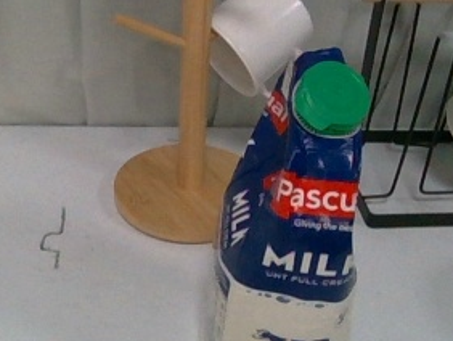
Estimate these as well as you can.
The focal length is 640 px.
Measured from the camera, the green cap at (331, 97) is 27 cm away.
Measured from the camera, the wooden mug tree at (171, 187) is 53 cm away.
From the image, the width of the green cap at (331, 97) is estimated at 3 cm.
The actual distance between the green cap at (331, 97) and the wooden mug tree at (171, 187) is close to 28 cm.
